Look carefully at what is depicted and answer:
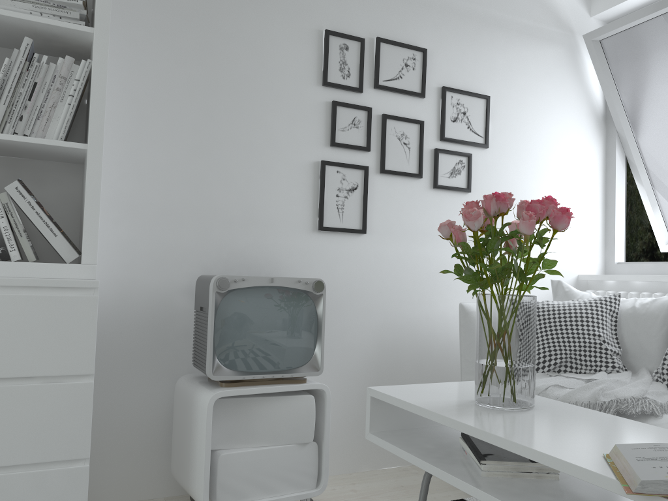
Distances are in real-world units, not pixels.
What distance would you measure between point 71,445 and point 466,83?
7.67 feet

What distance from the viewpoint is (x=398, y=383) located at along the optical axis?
8.74 feet

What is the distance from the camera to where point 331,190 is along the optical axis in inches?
99.7

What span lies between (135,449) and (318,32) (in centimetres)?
187

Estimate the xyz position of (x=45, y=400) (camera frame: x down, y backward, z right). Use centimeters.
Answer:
(42, -164, -82)

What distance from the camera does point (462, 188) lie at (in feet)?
9.32

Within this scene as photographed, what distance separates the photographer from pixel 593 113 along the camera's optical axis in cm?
328

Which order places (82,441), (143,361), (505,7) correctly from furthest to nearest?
(505,7) > (143,361) > (82,441)

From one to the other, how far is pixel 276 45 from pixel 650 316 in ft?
6.36

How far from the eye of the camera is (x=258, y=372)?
1.99 m

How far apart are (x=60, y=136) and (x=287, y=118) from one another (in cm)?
94

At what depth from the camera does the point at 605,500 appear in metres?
1.29

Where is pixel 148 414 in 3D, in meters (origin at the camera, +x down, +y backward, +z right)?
(0.62, -2.18, -0.70)

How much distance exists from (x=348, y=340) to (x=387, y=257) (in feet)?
1.38

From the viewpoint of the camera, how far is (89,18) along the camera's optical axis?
213cm

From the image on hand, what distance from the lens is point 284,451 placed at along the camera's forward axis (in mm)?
2000

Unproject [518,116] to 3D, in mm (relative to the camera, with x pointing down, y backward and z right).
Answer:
(-703, -3033, 966)

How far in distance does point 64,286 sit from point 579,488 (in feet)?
4.80

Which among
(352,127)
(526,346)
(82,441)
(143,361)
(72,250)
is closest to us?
(526,346)

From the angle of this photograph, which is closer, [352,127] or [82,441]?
[82,441]

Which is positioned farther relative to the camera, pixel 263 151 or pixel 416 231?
pixel 416 231

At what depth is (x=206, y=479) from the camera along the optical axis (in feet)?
6.03

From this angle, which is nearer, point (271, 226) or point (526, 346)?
point (526, 346)
